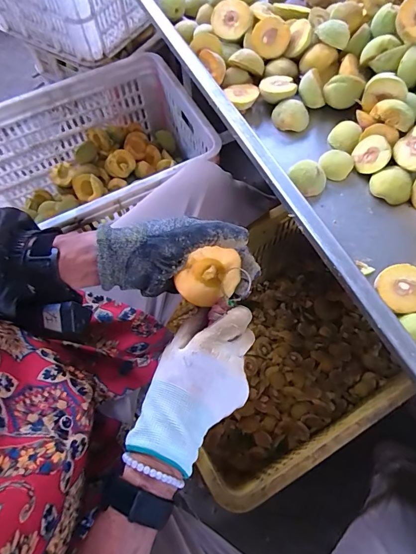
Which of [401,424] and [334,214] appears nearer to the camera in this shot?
[334,214]

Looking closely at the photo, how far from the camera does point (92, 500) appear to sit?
0.370 m

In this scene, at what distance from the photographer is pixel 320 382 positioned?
2.278 feet

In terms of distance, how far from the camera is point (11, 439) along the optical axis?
0.270 m

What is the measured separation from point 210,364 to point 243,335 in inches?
2.12

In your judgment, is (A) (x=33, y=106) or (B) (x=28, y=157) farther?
(B) (x=28, y=157)

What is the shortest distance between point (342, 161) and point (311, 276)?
39.4 cm

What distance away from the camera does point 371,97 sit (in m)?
0.515

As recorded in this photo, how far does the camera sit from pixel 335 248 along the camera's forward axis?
409 millimetres

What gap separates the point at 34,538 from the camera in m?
0.242

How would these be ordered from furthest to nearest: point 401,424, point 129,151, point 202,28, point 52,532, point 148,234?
point 129,151, point 401,424, point 202,28, point 148,234, point 52,532

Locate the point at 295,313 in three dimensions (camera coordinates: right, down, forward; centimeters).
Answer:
(18.9, 7.8, 80.4)

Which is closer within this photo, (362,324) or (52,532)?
(52,532)

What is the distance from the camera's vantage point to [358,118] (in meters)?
0.548

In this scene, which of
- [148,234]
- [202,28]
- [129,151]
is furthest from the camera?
[129,151]

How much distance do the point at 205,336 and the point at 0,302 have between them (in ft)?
0.646

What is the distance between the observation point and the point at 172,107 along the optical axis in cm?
82.8

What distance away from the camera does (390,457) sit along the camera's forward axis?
0.643m

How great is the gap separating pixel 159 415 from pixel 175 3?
69.8 centimetres

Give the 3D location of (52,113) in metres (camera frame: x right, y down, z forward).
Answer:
(-0.343, -0.361, 0.815)

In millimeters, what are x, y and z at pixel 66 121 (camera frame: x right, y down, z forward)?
(-323, -357, 849)

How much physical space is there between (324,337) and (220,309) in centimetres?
46.0

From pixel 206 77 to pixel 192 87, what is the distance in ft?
0.626
